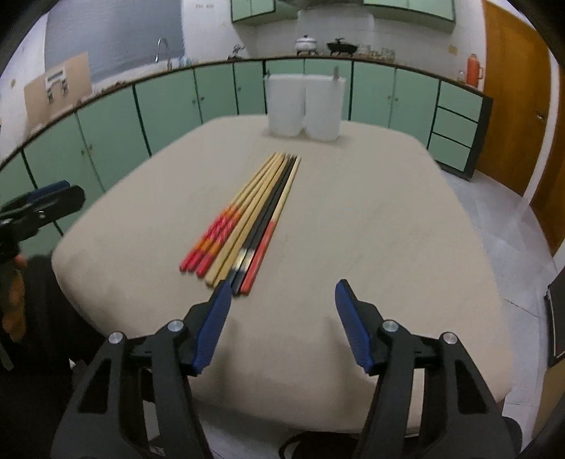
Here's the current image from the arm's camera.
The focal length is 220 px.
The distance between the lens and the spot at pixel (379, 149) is 35.2 centimetres.
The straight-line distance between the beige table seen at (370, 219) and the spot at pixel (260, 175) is 14.8 centimetres.
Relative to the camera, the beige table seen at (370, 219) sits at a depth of 21.0 centimetres.
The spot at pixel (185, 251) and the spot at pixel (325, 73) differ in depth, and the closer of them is the spot at pixel (185, 251).
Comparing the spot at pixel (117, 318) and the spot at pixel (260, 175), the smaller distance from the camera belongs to the spot at pixel (117, 318).
